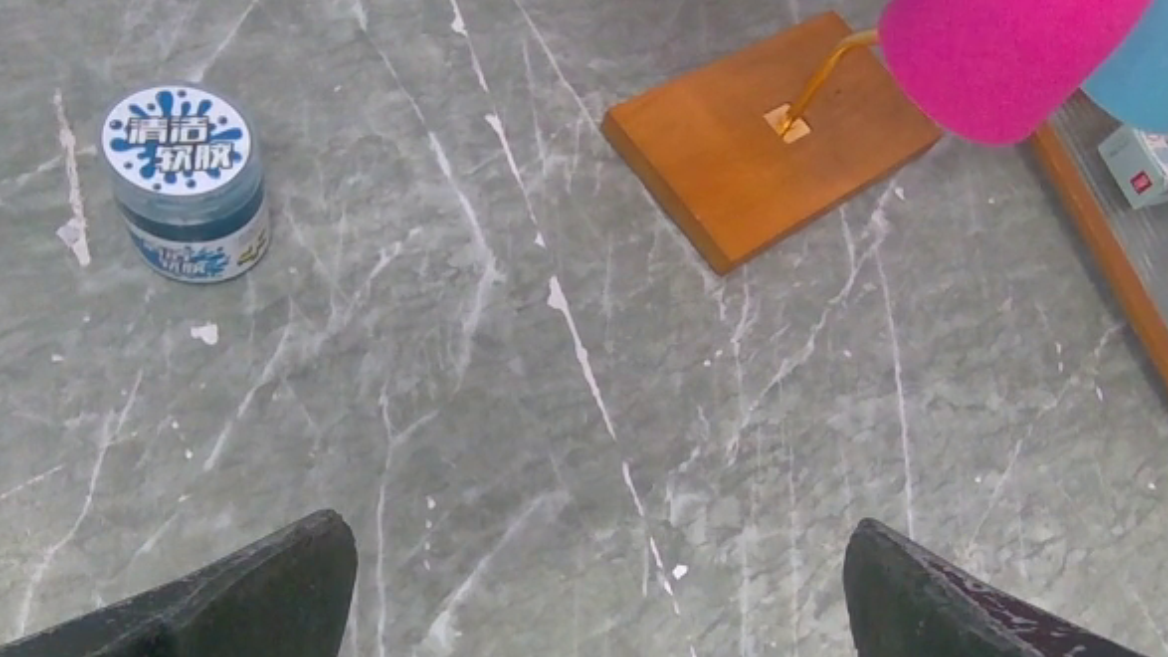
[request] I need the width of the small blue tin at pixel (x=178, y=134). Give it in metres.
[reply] 0.061
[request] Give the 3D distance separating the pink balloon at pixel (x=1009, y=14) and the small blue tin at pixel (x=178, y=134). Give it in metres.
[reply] 0.340
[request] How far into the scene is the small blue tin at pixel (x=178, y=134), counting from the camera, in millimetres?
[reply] 370
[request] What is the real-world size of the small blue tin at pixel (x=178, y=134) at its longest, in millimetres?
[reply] 88
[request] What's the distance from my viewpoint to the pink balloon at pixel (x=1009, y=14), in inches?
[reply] 12.0
